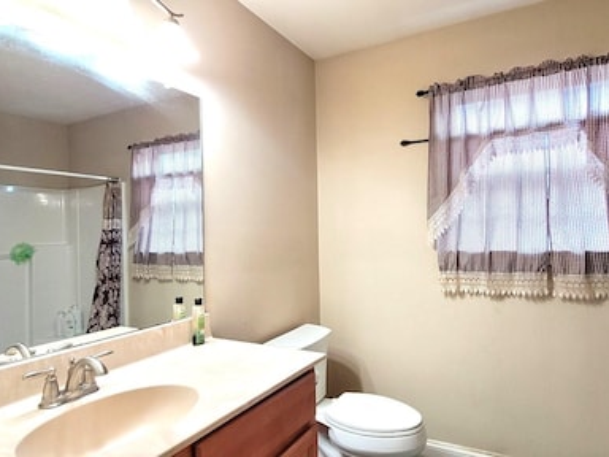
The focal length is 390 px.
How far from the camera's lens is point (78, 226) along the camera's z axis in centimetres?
126

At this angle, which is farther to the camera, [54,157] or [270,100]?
[270,100]

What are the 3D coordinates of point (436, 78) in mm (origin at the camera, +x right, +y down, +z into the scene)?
(706, -797, 2051)

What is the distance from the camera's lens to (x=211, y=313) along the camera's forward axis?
1667 mm

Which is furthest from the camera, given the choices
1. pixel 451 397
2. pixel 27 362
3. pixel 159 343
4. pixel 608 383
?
pixel 451 397

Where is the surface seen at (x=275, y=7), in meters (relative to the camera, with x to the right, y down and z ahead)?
(-0.14, -1.06, 1.87)

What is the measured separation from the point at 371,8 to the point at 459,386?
1.96 metres

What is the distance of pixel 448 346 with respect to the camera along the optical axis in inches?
80.8

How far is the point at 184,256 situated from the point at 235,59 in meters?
0.94

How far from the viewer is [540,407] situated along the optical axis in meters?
1.86

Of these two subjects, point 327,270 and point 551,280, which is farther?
point 327,270

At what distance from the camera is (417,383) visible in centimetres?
214

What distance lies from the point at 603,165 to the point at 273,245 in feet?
5.09

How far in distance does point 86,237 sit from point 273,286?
37.7 inches

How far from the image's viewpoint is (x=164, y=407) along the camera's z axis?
3.63 feet

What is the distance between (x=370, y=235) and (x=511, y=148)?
85cm

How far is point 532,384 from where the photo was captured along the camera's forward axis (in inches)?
73.5

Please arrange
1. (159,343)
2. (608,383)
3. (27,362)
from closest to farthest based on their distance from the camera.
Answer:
(27,362) → (159,343) → (608,383)

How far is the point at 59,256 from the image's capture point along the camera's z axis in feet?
3.95

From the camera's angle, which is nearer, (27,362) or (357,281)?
(27,362)

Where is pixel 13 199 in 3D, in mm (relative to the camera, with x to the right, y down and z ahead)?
(-805, -81, 1098)

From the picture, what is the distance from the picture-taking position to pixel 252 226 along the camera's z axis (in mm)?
1896

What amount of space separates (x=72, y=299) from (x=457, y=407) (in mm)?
1880
